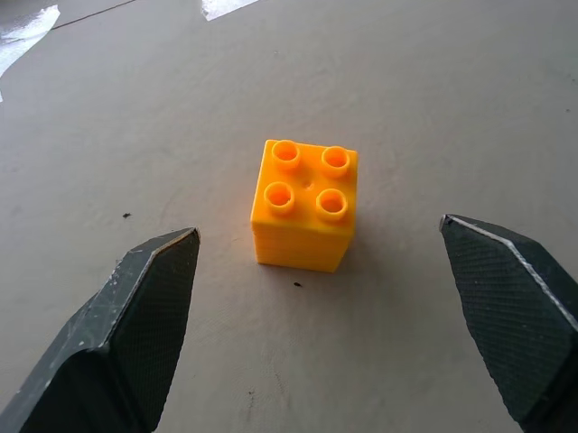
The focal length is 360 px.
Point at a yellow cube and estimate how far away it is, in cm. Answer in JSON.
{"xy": [303, 205], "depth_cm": 10.6}
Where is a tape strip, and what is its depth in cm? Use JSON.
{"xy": [21, 35], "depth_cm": 18.6}
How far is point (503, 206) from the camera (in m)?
0.146
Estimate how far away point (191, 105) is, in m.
0.168
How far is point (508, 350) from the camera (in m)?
0.070
